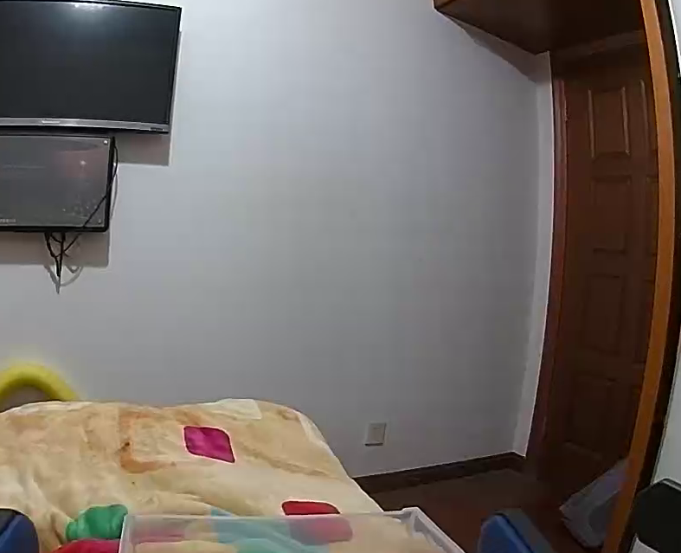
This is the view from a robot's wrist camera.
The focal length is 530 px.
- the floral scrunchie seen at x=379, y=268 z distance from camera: Not in the image.
- line length the spot at pixel x=2, y=267 to the beige blanket seen at x=157, y=462: 0.97m.
